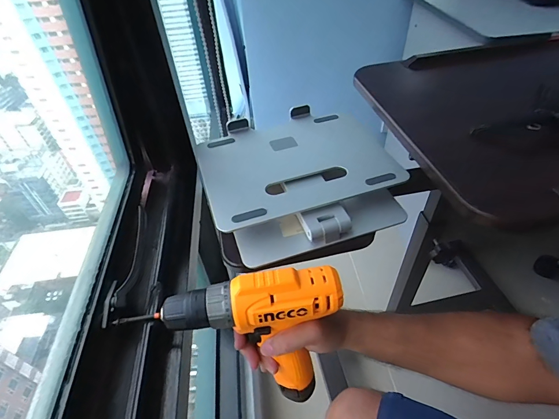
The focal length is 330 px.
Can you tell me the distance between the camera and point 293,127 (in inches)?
22.02

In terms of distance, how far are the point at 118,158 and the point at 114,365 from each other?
280mm

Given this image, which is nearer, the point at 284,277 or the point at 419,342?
the point at 284,277

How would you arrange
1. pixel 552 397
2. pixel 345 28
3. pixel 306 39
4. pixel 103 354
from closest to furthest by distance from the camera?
1. pixel 103 354
2. pixel 552 397
3. pixel 345 28
4. pixel 306 39

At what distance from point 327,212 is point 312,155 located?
109mm

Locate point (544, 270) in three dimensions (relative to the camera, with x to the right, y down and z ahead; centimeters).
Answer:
(80.2, 18.4, 101.0)

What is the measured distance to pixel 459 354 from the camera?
39.0cm

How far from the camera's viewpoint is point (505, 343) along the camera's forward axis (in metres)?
0.384

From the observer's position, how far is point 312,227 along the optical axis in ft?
1.370

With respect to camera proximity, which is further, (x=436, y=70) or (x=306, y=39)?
(x=306, y=39)

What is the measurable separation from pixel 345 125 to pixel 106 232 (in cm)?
39.4

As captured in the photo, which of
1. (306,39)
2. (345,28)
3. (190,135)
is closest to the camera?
(190,135)

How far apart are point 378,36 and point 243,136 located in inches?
26.83

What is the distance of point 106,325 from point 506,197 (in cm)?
43.9

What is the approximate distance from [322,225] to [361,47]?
2.740ft

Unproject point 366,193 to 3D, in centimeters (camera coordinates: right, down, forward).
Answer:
(11.6, -2.1, 44.5)

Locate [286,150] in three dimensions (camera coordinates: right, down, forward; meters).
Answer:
(0.011, -0.092, 0.527)

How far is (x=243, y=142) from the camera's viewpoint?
0.533 meters

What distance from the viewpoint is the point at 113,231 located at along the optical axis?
1.347 feet

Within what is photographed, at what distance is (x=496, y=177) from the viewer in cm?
37.8

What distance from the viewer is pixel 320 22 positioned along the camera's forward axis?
94.8 centimetres

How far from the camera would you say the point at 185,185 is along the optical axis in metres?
0.538

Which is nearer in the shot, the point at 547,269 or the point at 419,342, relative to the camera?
the point at 419,342
